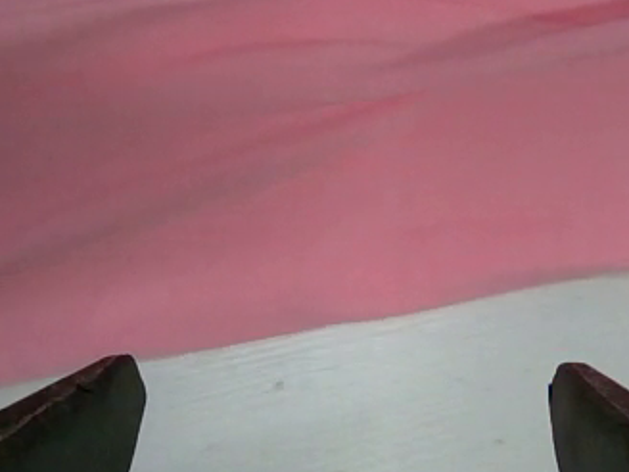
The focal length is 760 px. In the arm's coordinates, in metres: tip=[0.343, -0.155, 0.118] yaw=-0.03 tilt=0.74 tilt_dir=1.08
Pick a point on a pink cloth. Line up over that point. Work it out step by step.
Pink cloth: pixel (142, 89)
Where the gripper would land: (236, 278)
Offset right in the picture ≈ -0.026 m
Offset up in the picture ≈ 0.058 m
Picture right, in the arm's axes = (cos(yaw), sin(yaw)) = (cos(-0.03), sin(-0.03)) = (1.000, -0.030)
Picture up, in the arm's axes = (-sin(yaw), cos(yaw)) = (0.030, 1.000)
Move = offset right · picture right + offset up · picture up = -0.026 · (1.000, -0.030) + 0.058 · (0.030, 1.000) = (-0.024, 0.059) m
Target = tip + move = (0.343, -0.155) + (-0.024, 0.059) = (0.319, -0.096) m
Length of the move = √((-0.024)² + 0.059²) = 0.064 m
Lined up before the move (within 0.02 m)? 0.064 ≥ 0.02, so no
